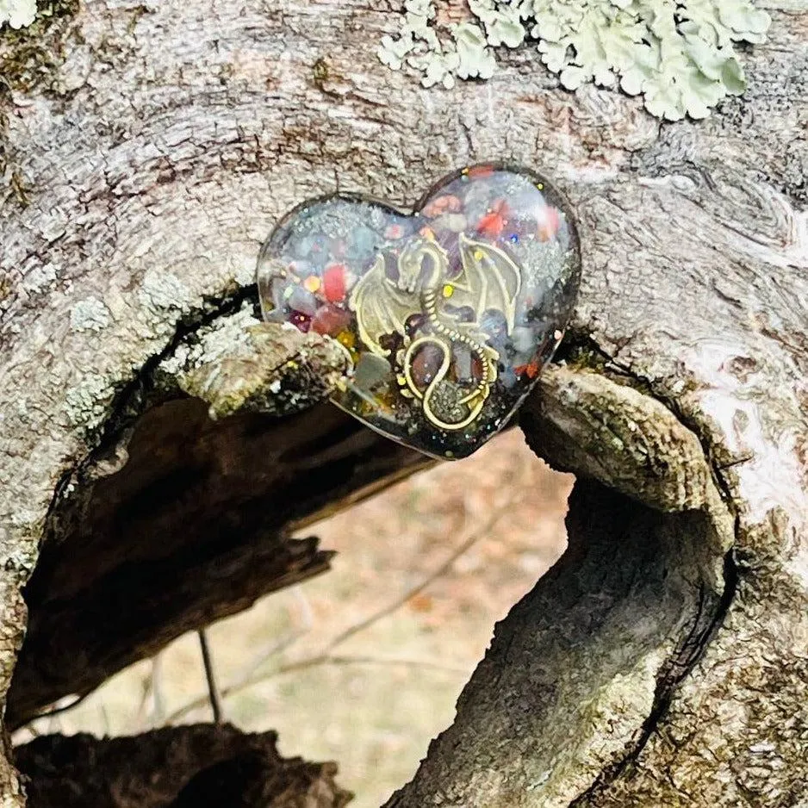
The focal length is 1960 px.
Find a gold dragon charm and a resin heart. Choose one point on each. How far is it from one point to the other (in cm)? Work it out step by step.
Gold dragon charm: pixel (439, 314), depth: about 31.2 cm
Resin heart: pixel (431, 300), depth: about 31.2 cm
Gap in the image plane: about 0.3 cm
Depth gap = 31.2 - 31.2 = 0.0 cm
Distance = sqrt(gap in the image plane^2 + depth gap^2) = sqrt(0.3^2 + 0.0^2) = 0.3 cm
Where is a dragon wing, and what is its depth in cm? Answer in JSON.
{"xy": [380, 307], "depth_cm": 31.1}
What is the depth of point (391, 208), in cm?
31.3
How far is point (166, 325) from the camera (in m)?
0.31
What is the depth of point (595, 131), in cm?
32.2
